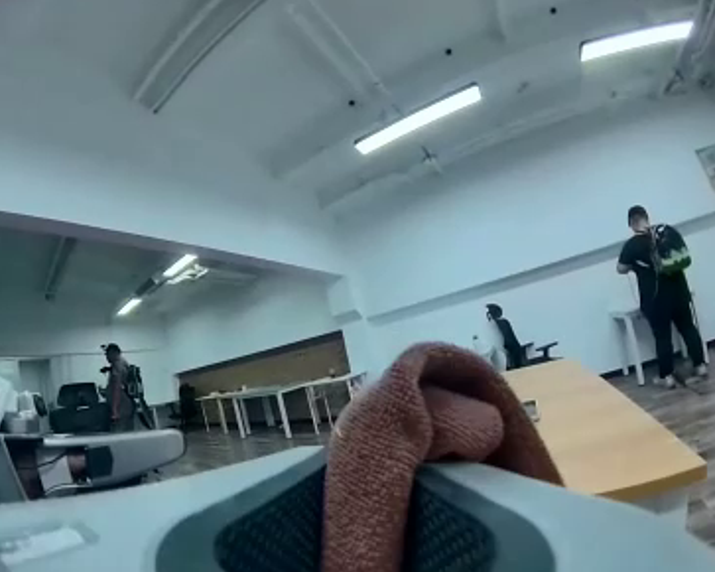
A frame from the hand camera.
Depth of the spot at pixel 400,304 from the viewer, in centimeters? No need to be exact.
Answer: 399cm
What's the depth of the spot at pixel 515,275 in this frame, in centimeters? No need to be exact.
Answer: 328cm
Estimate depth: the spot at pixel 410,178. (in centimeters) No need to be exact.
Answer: 381cm
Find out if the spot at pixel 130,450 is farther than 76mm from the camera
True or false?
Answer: true
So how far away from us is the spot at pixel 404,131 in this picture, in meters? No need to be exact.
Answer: 2.51m
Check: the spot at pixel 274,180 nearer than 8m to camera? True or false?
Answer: true
